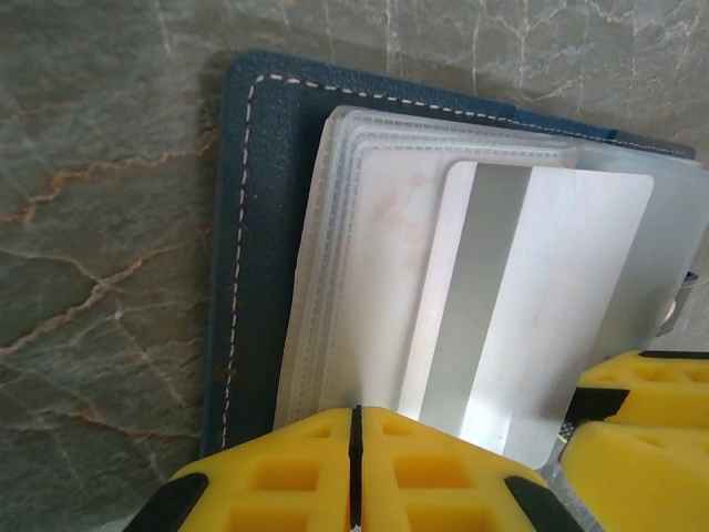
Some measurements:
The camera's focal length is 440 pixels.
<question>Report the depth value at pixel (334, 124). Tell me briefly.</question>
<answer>That's 0.067 metres.</answer>
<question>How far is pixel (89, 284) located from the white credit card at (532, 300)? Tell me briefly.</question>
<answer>That's roughly 0.096 metres.</answer>
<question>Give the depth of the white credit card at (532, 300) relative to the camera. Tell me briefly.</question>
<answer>Approximately 0.109 metres.</answer>
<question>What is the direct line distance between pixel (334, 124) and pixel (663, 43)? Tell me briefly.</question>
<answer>Around 0.111 metres.</answer>
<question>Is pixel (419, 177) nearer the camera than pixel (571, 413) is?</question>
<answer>yes</answer>
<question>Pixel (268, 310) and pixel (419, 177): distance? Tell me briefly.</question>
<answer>About 0.036 metres, straight-line.</answer>
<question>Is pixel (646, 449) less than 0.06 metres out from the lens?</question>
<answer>no</answer>
